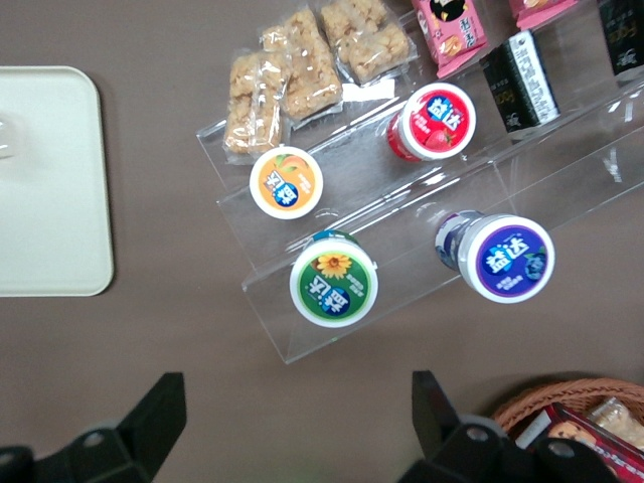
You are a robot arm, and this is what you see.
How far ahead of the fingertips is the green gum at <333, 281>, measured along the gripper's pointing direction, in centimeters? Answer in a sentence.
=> In the gripper's forward direction, the gap from the tips to the green gum at <333, 281> measures 8.4 cm.
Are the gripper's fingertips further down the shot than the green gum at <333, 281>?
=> Yes.
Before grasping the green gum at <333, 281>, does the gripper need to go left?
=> no
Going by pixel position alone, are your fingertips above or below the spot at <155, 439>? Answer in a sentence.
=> In the shot, the fingertips are above the spot at <155, 439>.
